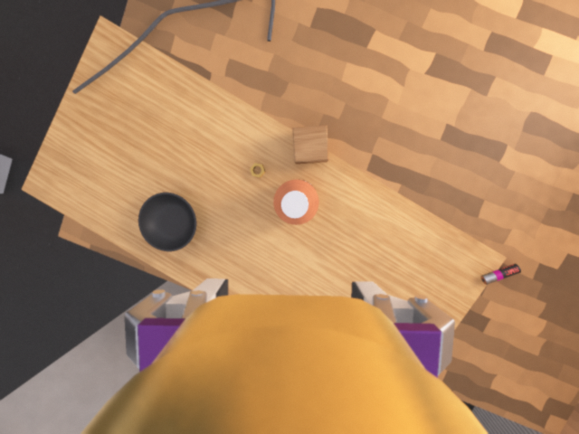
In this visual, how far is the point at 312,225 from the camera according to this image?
1.518 ft

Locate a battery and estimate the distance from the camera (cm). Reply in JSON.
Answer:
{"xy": [500, 274], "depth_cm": 44.1}

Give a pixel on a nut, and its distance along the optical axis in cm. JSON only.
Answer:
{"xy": [252, 170], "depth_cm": 44.8}

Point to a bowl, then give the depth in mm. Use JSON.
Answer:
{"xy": [167, 221], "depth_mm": 471}

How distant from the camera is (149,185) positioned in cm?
47.0

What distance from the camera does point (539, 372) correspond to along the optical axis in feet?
1.539

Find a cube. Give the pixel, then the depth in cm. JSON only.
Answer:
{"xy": [310, 144], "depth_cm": 40.4}

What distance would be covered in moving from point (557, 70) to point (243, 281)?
0.531 meters

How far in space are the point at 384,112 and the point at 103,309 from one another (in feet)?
5.138

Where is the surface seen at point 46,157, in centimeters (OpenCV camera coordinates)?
(-37.4, -9.1, 47.5)

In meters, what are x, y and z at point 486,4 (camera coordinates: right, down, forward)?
(0.264, -0.285, 0.414)

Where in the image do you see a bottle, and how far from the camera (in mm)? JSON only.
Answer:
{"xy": [296, 202], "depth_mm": 341}

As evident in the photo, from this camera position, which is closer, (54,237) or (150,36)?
(150,36)

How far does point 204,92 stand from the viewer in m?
0.449

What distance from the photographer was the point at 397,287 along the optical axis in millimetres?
466

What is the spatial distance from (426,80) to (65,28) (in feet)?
5.201

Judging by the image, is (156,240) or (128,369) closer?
(156,240)

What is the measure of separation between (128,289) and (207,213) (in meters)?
1.217

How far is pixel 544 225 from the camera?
0.443 meters

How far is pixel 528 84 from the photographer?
1.385 feet

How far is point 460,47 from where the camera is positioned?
42.2cm

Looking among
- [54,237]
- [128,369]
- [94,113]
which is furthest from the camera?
[54,237]
